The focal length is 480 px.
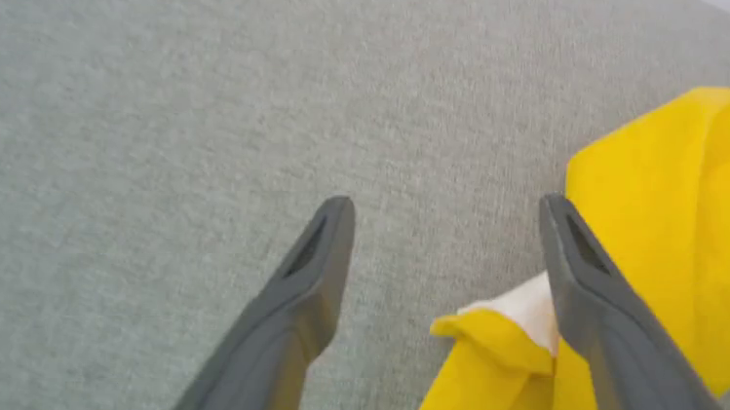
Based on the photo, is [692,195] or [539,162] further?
[539,162]

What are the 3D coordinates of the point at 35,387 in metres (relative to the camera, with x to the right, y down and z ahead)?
(-0.090, 0.050, 0.158)

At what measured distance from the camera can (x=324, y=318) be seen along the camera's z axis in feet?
0.296

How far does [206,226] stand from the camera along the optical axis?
0.177 metres

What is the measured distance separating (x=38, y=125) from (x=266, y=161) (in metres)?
0.076

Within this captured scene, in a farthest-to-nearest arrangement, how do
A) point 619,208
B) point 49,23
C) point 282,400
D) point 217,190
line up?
point 49,23 → point 217,190 → point 619,208 → point 282,400

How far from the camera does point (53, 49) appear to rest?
0.199 meters

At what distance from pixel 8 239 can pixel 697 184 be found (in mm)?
222

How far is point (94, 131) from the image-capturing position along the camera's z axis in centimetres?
18.6

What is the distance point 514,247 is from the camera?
185mm

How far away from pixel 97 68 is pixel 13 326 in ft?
0.305

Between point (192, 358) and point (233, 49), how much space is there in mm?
120

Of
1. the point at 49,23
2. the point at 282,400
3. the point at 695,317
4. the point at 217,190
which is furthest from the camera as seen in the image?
the point at 49,23

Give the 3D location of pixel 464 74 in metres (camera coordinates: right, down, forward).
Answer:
(0.046, -0.062, 0.221)

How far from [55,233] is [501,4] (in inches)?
8.93

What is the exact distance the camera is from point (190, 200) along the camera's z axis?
180mm

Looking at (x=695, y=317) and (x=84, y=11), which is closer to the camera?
(x=695, y=317)

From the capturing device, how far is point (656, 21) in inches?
11.39

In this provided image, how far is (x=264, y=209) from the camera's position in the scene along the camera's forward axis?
181 millimetres

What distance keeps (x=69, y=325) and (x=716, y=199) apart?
0.210m

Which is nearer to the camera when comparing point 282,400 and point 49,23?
point 282,400

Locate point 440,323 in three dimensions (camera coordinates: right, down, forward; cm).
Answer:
(2.3, 3.7, 15.4)

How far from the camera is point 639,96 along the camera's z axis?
236mm
